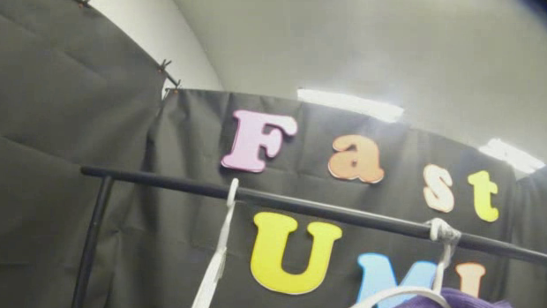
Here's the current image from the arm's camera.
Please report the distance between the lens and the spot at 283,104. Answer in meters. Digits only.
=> 1.386
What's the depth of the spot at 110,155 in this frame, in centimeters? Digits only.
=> 97.6
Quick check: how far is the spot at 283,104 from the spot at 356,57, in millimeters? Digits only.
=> 1501
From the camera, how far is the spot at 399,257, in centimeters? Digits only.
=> 97.4
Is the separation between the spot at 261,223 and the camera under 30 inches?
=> No.
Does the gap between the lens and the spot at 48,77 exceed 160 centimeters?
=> No.
